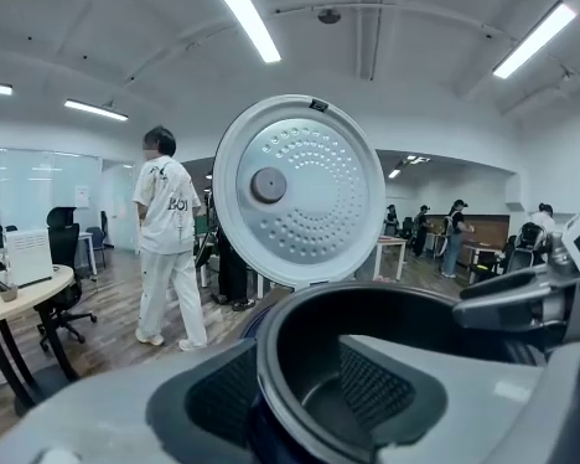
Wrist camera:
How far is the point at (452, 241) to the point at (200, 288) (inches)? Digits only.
177.0
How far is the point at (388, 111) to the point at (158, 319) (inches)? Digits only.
150.3
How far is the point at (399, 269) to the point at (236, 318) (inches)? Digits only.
110.4
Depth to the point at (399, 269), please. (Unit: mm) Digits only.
2993
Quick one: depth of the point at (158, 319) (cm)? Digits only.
123.2
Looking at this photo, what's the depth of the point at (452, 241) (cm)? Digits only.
294.7
